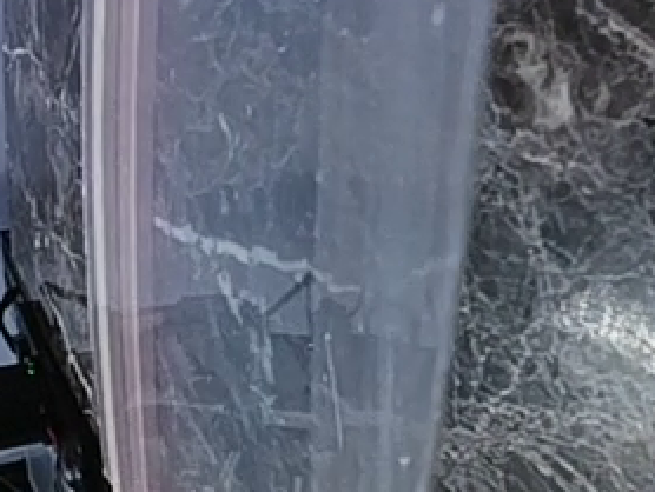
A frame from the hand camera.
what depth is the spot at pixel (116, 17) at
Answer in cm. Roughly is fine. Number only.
29
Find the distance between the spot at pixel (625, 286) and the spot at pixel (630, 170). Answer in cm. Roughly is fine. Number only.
2
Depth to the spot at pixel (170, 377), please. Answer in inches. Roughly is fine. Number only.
13
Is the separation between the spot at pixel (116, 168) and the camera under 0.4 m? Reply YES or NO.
YES
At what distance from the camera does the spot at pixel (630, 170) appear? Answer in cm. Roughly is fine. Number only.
12
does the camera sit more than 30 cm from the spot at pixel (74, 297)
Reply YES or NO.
YES
